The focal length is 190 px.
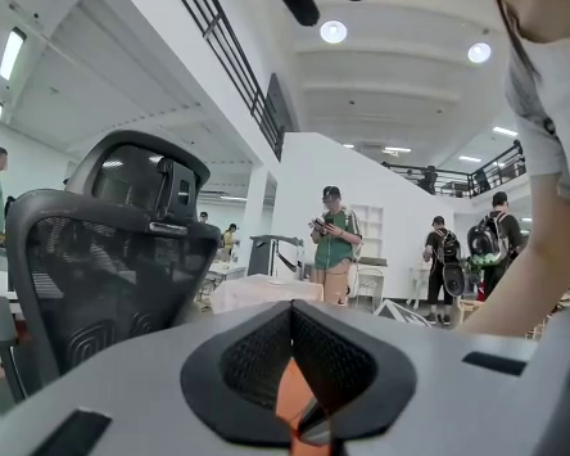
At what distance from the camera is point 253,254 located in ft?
9.059

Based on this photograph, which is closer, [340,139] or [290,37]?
[290,37]

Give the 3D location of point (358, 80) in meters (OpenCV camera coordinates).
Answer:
(1.950, -3.895, 4.084)

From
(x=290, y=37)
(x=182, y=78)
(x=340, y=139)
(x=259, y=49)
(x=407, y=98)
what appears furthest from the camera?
(x=340, y=139)

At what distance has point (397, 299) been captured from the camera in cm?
325.7

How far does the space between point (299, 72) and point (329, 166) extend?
289.1 cm

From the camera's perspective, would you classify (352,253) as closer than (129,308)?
No

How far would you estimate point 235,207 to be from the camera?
202.78 inches

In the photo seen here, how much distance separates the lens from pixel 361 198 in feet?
11.897

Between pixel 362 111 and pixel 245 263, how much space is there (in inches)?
217.55

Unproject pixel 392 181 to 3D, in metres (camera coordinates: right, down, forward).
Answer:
(2.197, -0.927, 3.565)

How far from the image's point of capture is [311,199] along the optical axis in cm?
381.9

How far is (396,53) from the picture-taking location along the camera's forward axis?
3.073 metres

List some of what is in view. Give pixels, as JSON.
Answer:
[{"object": "box", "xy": [295, 402]}]

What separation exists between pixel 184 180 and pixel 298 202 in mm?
3578

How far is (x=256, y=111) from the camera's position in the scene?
305.9 centimetres

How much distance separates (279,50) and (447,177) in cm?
570.8

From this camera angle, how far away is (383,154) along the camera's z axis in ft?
21.028
